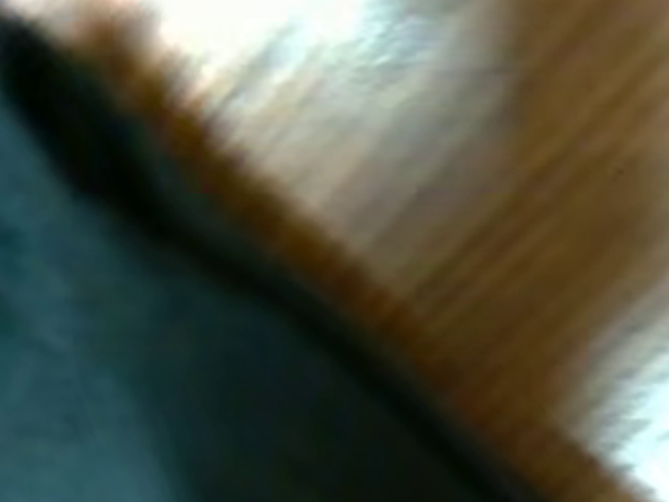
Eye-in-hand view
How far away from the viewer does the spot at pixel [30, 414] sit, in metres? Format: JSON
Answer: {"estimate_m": 0.093}
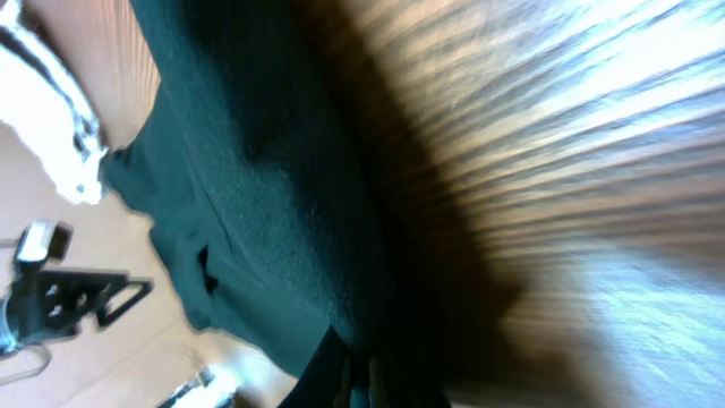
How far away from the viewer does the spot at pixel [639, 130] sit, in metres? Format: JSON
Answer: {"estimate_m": 0.068}
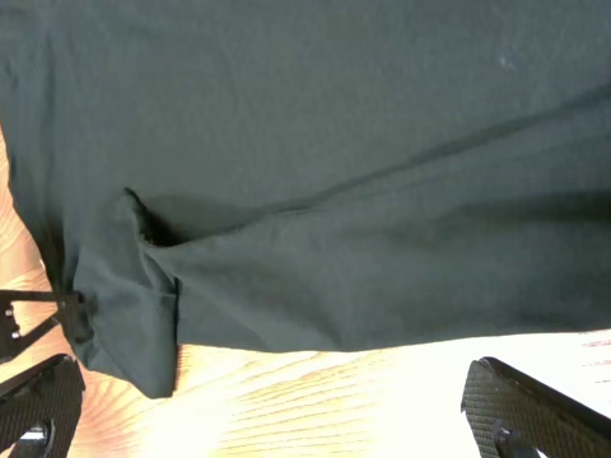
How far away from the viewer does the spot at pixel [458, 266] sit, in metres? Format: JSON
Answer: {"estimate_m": 0.248}
